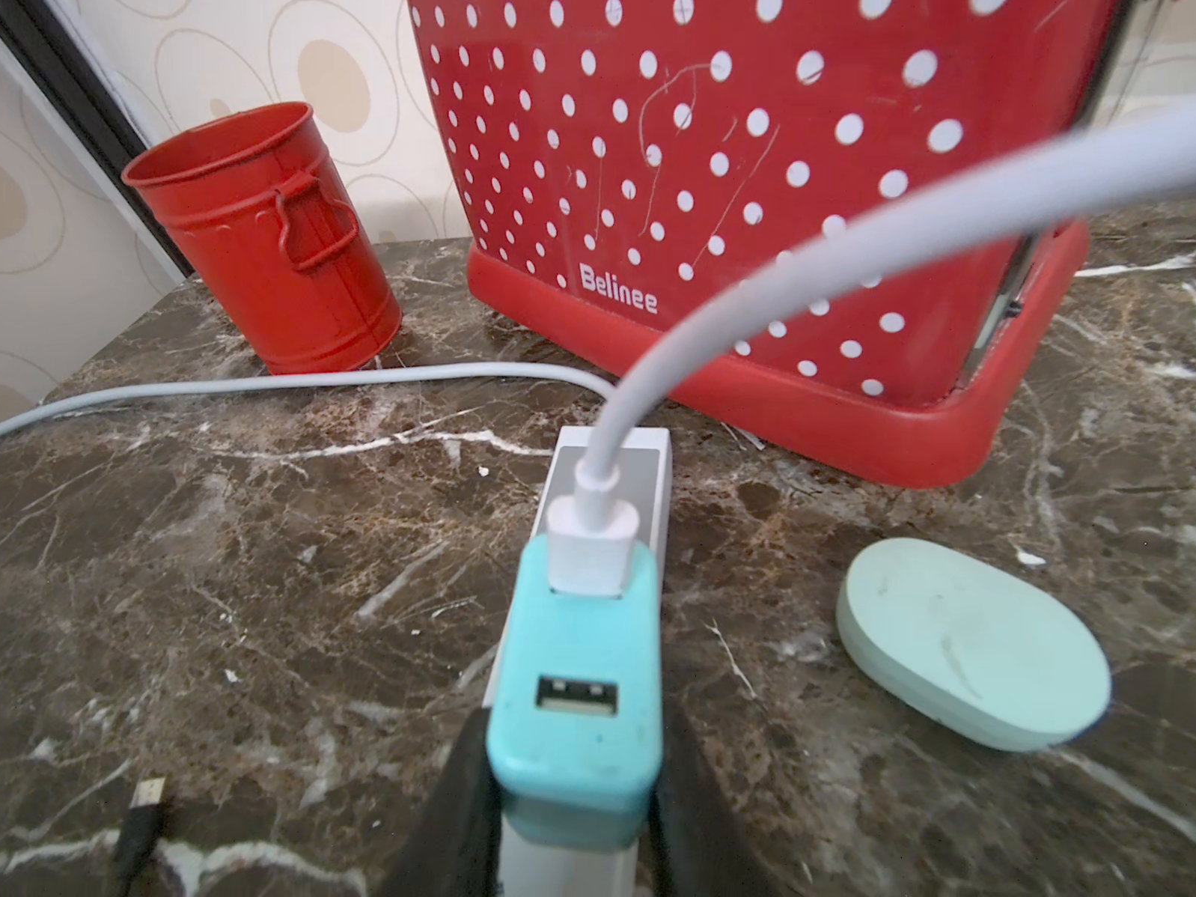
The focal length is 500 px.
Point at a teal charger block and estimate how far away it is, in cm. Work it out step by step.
Pixel: (574, 726)
Endpoints: (497, 687), (660, 700)
Size in the image = √((660 - 497)² + (700 - 687)²) = 164 px
Real size ≈ 2.5 cm
Depth = focal length · real size / size in the image = 500 · 2.5 / 164 = 7.6 cm
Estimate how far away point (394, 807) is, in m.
0.153
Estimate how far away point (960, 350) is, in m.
0.150
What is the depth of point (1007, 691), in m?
0.123
